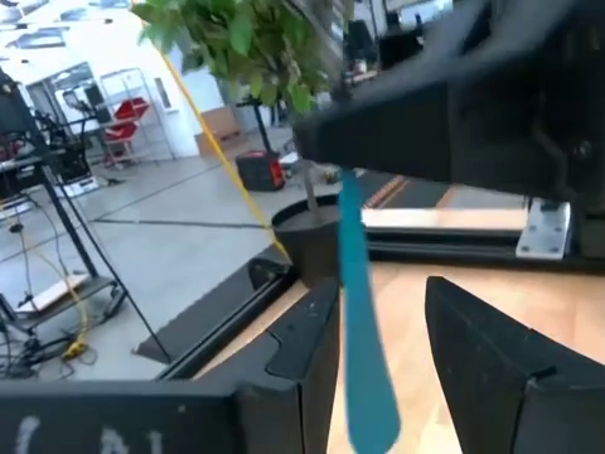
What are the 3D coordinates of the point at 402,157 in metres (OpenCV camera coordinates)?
(0.025, -0.018, 0.101)

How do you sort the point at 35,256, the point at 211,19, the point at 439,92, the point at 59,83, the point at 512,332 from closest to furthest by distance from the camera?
the point at 512,332 < the point at 439,92 < the point at 211,19 < the point at 35,256 < the point at 59,83

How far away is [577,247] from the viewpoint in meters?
0.413

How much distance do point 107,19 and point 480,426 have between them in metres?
6.488

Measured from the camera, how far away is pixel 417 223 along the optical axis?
2.016 ft

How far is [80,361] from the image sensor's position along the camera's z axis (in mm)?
2233

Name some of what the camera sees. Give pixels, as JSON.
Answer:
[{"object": "spoon", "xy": [362, 339]}]

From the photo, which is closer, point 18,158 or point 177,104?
point 18,158

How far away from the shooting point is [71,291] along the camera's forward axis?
8.709 ft

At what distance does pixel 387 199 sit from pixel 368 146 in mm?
3166

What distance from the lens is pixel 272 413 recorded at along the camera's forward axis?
0.047m

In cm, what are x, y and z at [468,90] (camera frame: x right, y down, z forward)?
(4.1, -3.3, 9.6)

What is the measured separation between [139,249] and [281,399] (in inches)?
153.52

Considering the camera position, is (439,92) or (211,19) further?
(211,19)

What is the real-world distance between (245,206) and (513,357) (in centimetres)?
402.5

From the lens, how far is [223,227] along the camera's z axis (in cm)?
365.6

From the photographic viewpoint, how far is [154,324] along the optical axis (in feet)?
7.755

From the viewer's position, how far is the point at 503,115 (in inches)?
4.06
